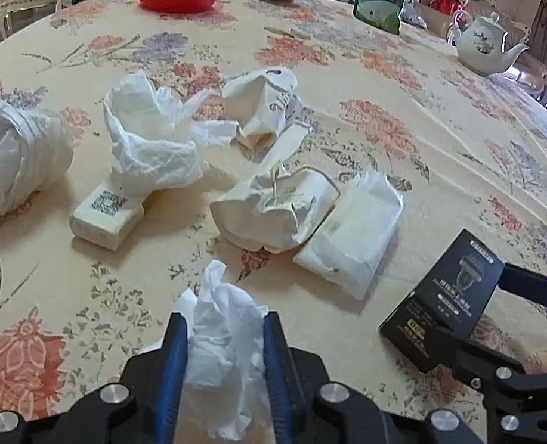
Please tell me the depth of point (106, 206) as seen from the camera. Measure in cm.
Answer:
~19.0 centimeters
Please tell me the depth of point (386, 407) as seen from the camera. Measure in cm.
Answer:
~16.4 centimeters
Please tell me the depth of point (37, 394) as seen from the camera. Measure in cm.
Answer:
~12.5 centimeters
